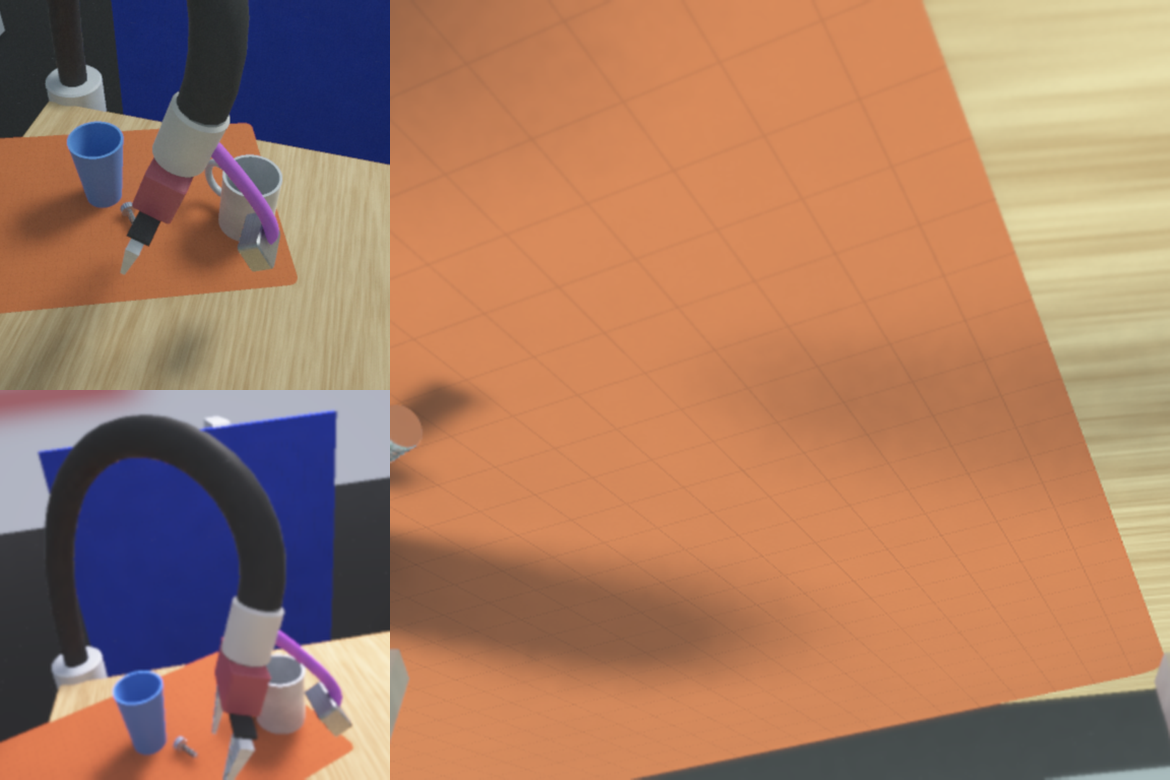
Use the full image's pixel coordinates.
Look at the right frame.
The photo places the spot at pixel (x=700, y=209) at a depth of 14.5 centimetres.
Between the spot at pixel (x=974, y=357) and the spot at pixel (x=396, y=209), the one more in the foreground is the spot at pixel (x=396, y=209).
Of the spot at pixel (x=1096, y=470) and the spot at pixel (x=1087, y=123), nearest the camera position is the spot at pixel (x=1087, y=123).
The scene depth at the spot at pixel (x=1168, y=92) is 13.5 centimetres.
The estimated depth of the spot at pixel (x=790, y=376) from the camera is 18.1 centimetres.
